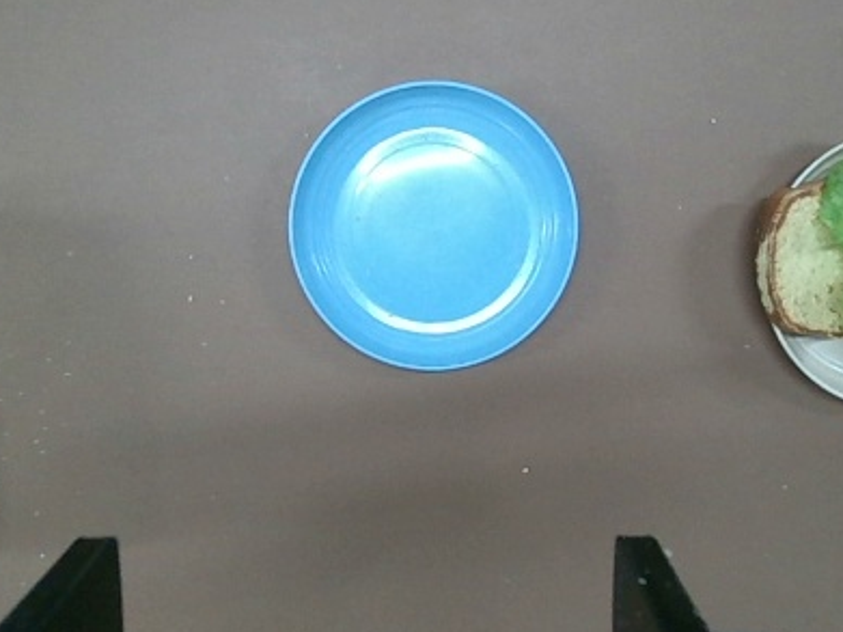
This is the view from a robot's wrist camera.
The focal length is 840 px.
Q: the blue plate at (432, 197) how wide
(in cm)
A: Approx. 19.8 cm
Q: What depth would a depth sensor at the camera report for the blue plate at (432, 197)? (in cm)
A: Approx. 59.1 cm
Q: Estimate the real-world distance between the blue plate at (432, 197) and the bread slice at (800, 266). (in cm)
A: Approx. 25.5 cm
